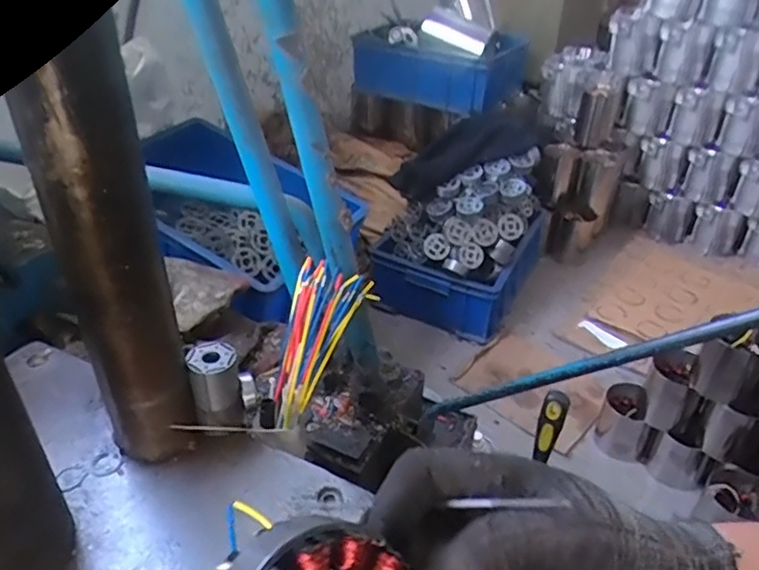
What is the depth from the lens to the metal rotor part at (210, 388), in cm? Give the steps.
Edge pixels: (209, 341), (218, 425)
True size across the line of sight ≈ 6.9 cm
Size in pixels = sqrt((218 - 209)^2 + (425 - 341)^2) = 84 px
Focal length ≈ 620 px
Distance = focal length * true size / size in pixels = 620 * 6.9 / 84 = 50.9 cm
